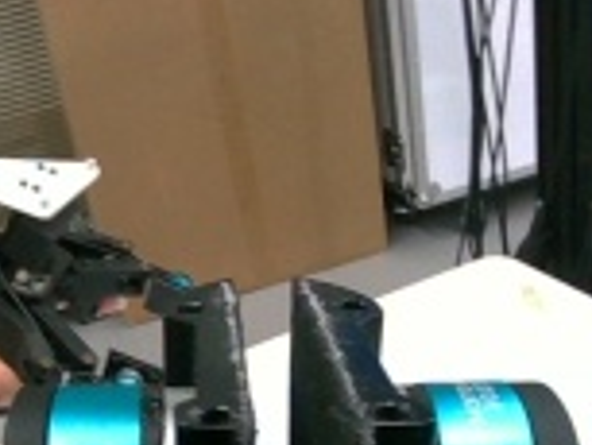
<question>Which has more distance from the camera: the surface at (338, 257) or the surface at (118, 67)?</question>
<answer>the surface at (338, 257)</answer>
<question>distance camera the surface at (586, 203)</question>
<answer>about 1.53 m</answer>
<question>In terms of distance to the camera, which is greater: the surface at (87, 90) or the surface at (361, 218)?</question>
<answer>the surface at (361, 218)</answer>
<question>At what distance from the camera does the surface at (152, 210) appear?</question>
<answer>about 1.93 m</answer>
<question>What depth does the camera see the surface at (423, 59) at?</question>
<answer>about 2.00 m</answer>
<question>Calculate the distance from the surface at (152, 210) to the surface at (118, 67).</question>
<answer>about 0.33 m</answer>
